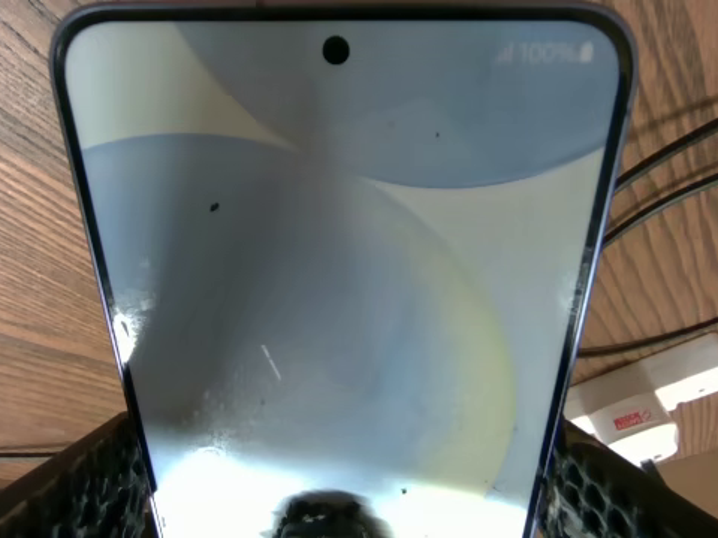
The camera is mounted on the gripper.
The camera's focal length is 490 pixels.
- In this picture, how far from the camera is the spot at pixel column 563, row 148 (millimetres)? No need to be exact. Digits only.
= 65
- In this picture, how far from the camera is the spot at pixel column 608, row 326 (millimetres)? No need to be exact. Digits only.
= 305
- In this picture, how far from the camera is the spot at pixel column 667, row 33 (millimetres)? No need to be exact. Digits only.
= 155
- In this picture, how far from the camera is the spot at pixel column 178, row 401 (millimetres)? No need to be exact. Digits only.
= 84
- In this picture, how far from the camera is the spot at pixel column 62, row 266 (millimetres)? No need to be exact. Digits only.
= 186
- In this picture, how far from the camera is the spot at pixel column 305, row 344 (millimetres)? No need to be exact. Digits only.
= 80
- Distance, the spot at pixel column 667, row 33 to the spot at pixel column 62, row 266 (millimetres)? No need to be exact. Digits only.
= 229
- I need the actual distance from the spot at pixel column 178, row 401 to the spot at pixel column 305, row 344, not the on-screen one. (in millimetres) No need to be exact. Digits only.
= 26
